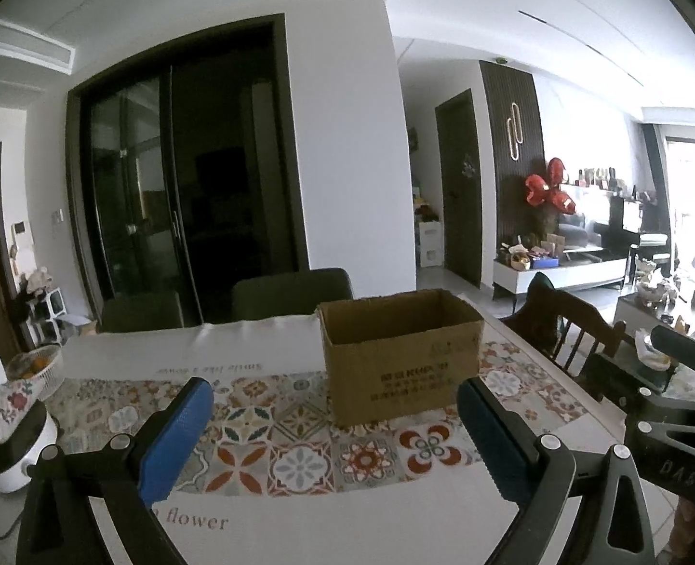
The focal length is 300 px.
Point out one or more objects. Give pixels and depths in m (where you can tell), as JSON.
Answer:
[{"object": "wooden chair", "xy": [565, 325]}, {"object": "table", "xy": [339, 537], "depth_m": 0.237}, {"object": "cardboard box", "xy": [404, 354], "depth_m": 0.385}]

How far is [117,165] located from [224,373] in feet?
5.61

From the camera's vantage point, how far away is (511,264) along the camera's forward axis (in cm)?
222.6

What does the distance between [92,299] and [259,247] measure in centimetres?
125.9

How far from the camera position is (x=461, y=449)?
0.35m

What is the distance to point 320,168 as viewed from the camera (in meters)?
1.45

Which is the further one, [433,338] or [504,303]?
[504,303]

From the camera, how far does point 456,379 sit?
418 mm

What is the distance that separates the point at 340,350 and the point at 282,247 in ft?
4.56

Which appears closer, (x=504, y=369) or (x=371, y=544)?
(x=371, y=544)

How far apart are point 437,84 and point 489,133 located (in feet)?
3.62

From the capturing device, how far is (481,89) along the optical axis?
7.038ft

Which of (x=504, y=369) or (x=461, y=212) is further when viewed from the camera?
(x=461, y=212)

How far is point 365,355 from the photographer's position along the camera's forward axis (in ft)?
1.24

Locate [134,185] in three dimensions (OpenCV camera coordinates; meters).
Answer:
(-1.310, -0.620, 1.419)

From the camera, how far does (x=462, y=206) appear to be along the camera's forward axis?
10.275 ft

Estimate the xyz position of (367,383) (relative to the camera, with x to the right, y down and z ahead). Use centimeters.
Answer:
(2.8, 13.9, 39.2)

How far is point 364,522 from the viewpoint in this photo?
0.840 ft
